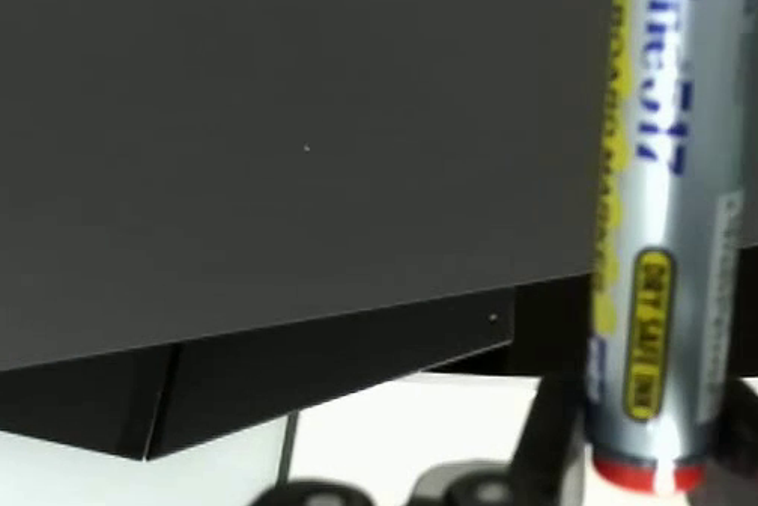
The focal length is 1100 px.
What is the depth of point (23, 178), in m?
0.538
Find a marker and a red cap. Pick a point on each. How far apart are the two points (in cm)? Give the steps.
Marker: at (686, 237), depth ≈ 14.2 cm
Red cap: at (679, 485), depth ≈ 15.7 cm
Difference in the image plane ≈ 3.4 cm
Depth difference = 15.7 - 14.2 = 1.5 cm
Distance = √(difference in the image plane² + depth difference²) = √(3.4² + 1.5²) = 3.7 cm
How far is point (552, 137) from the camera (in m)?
0.483
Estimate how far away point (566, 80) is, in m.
0.454
